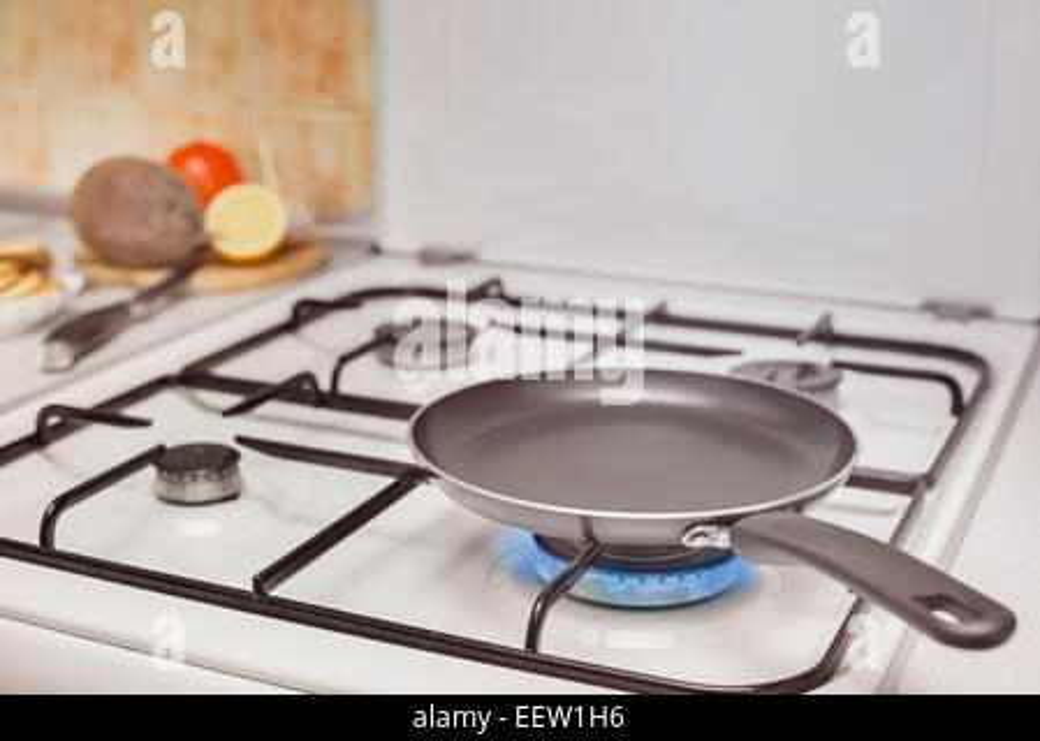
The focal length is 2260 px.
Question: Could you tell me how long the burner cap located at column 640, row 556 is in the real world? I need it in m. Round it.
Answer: 0.1 metres

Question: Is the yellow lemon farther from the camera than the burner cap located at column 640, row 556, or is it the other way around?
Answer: the yellow lemon

